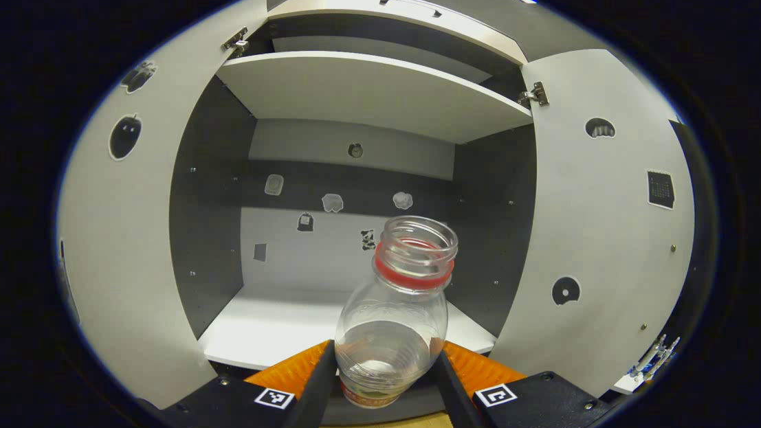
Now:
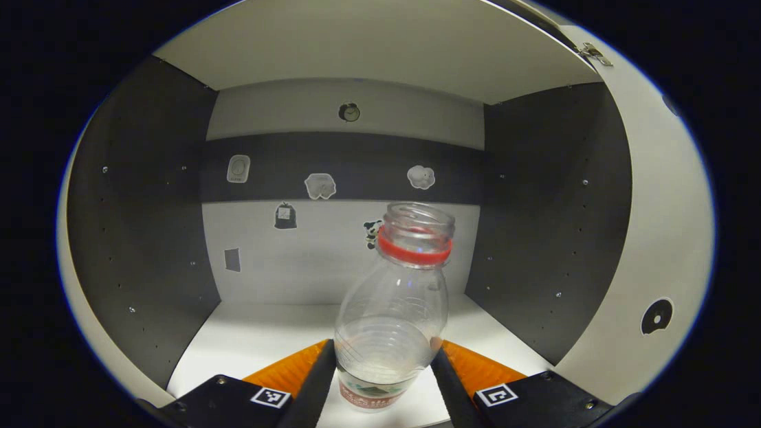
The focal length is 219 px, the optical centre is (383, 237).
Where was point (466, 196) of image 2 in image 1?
[436, 214]
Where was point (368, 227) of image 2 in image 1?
[364, 234]
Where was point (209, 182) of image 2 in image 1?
[248, 191]
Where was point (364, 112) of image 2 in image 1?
[365, 151]
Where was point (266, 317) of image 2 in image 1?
[282, 297]
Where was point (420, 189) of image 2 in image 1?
[401, 209]
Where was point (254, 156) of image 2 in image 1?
[286, 176]
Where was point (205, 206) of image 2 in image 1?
[243, 209]
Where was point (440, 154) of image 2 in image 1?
[419, 184]
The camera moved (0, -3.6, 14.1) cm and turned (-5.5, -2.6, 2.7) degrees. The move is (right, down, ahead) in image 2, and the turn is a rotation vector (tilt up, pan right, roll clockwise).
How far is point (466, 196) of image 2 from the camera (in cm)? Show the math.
Same point in image 1: (436, 214)
Lens distortion: too large to triangulate
Estimated depth ≈ 36.7 cm
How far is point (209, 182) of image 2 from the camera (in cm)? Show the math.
Same point in image 1: (248, 191)
Lens distortion: too large to triangulate
Estimated depth ≈ 25.7 cm
